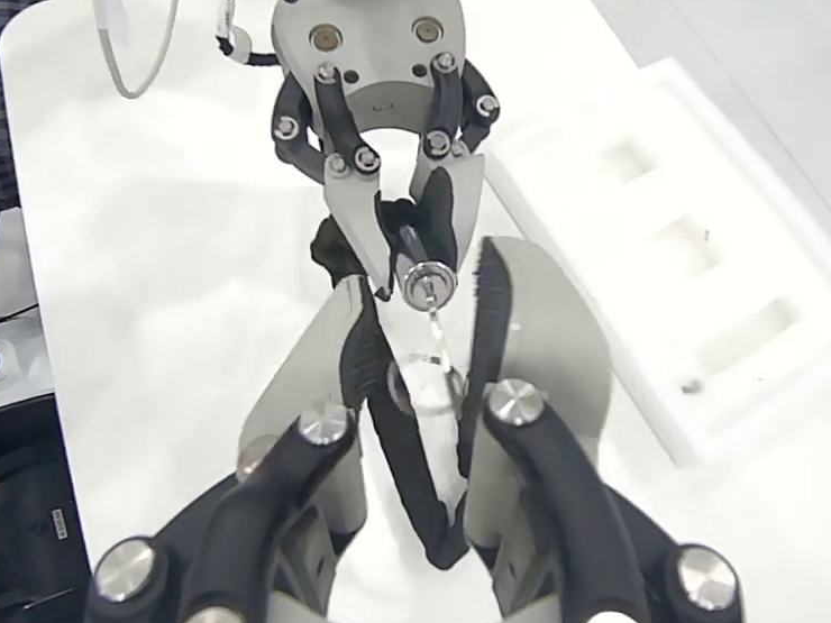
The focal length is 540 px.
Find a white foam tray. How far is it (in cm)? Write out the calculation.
Position in the image: (726, 304)
Endpoints: (582, 102), (794, 408)
Span in pixels = √((794 − 582)² + (408 − 102)²) = 372 px
Real span ≈ 30.9 cm
Depth = focal length × real span ÷ span in pixels = 540 × 30.9 ÷ 372 = 44.9 cm
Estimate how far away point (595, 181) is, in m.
0.459
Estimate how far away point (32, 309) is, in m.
0.728
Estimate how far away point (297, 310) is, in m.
0.449
